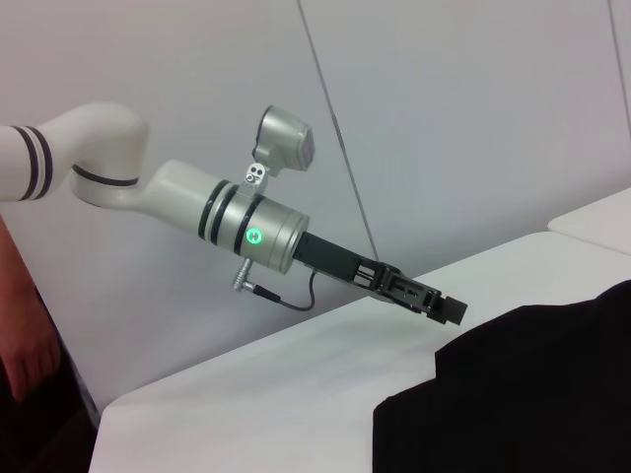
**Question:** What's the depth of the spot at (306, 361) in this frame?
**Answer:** In this image, the depth of the spot at (306, 361) is roughly 0.648 m.

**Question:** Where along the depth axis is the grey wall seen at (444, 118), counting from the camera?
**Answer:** The estimated depth of the grey wall seen at (444, 118) from the camera is 0.786 m.

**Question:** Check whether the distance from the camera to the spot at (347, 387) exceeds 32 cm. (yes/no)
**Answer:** Yes.

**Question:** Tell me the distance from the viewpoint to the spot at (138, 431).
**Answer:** The depth of the spot at (138, 431) is 0.625 m.

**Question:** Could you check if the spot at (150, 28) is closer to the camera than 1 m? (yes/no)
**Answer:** Yes.

